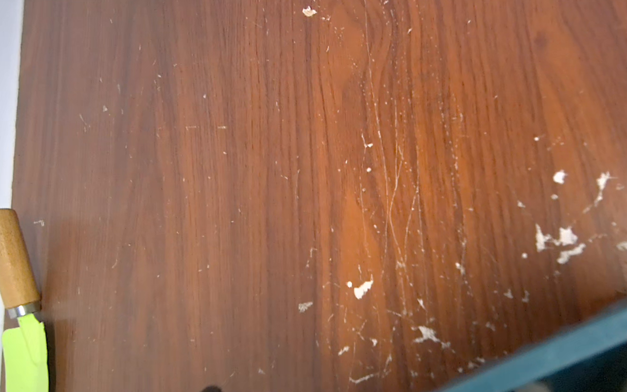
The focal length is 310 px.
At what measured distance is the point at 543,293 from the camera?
11.7cm

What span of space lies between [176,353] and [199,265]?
5.6cm

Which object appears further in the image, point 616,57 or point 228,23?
point 228,23

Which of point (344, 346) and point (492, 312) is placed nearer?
point (492, 312)

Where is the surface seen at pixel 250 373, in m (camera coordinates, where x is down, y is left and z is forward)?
(0.096, 0.035, 0.181)

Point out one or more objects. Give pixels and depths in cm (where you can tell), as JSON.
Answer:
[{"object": "box wall", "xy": [531, 357]}, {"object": "wooden handle", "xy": [10, 260], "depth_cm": 29.0}]

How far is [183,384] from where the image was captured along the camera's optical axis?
0.207 metres

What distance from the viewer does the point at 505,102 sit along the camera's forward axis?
5.34 inches

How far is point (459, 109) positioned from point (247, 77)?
0.140 meters

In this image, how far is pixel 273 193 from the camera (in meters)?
0.193

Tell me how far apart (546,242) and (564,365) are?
6.6 cm

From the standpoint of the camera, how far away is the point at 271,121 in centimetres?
20.4

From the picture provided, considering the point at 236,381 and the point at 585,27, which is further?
the point at 236,381

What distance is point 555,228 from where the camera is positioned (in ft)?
0.388

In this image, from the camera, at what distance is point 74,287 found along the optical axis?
286mm

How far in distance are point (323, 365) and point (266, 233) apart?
7.6cm

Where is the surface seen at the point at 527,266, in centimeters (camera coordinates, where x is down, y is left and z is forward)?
(2.8, -9.1, 12.1)

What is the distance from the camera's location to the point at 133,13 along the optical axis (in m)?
0.303
